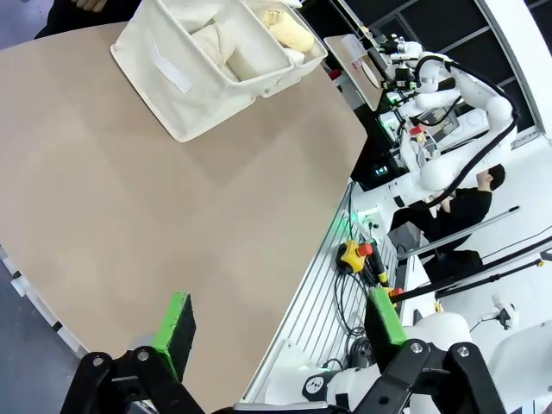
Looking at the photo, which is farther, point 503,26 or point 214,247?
point 503,26

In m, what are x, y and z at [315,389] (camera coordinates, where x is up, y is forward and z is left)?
(-0.327, 0.511, -0.074)

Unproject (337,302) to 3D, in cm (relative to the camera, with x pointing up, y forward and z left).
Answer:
(-26.2, 86.8, -18.1)

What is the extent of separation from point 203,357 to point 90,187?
0.835 ft

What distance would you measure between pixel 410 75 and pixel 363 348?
99.9 centimetres

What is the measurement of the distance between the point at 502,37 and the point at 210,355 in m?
4.352

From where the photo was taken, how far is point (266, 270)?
19.98 inches

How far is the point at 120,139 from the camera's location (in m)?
0.389

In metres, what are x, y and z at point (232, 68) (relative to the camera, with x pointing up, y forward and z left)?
(0.315, 0.636, 0.094)

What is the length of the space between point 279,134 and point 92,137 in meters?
0.425

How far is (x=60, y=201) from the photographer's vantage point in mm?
299

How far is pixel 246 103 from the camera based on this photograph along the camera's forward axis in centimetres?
62.1

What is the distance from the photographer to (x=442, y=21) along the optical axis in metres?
3.186

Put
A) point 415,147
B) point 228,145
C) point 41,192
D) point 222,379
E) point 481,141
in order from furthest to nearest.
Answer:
point 415,147 → point 481,141 → point 228,145 → point 222,379 → point 41,192

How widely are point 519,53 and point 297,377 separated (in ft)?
13.775

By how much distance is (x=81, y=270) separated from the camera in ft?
0.964

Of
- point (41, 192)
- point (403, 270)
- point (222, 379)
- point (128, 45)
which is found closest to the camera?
point (41, 192)

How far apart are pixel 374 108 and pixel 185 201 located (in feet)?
6.328

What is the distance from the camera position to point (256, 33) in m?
0.587

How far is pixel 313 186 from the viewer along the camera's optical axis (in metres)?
0.719

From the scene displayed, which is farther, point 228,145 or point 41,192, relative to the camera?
point 228,145

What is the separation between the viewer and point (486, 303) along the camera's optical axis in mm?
2296
